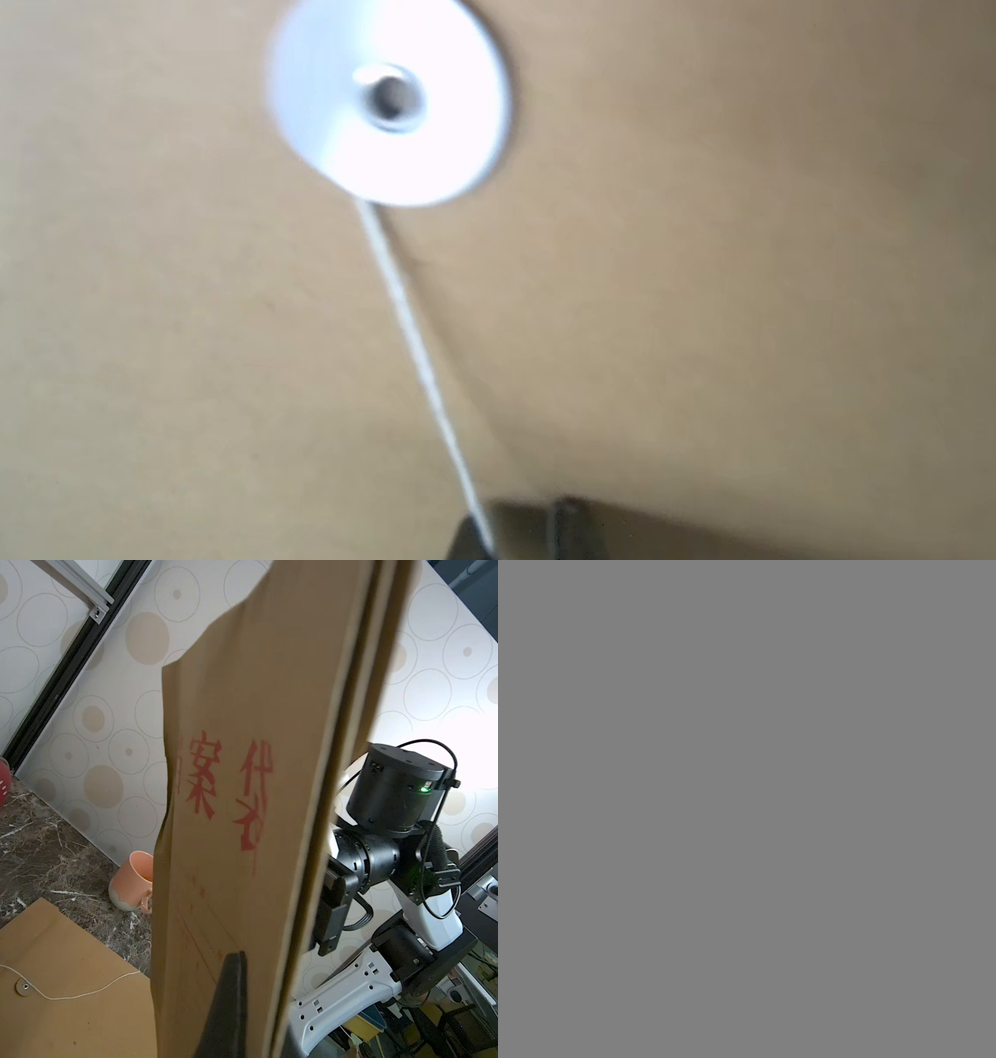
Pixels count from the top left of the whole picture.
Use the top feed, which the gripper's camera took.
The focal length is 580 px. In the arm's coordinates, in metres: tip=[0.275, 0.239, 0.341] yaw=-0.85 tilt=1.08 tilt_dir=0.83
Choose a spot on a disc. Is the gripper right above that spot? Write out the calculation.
Disc: pixel (394, 86)
Going straight down, the gripper lands at: (527, 539)
Gap right in the image ≈ -0.005 m
Gap up in the image ≈ 0.037 m
Image right, in the arm's axes = (cos(yaw), sin(yaw)) = (cos(-0.85), sin(-0.85)) = (0.660, -0.751)
Image up, in the arm's axes = (-sin(yaw), cos(yaw)) = (0.751, 0.660)
Move = gap right · image right + gap up · image up = -0.005 · (0.660, -0.751) + 0.037 · (0.751, 0.660) = (0.024, 0.028) m
Goal = tip + move = (0.275, 0.239) + (0.024, 0.028) = (0.299, 0.267) m
Length of the move = √(0.024² + 0.028²) = 0.037 m
Lined up (within 0.02 m)? 0.037 ≥ 0.02, so no
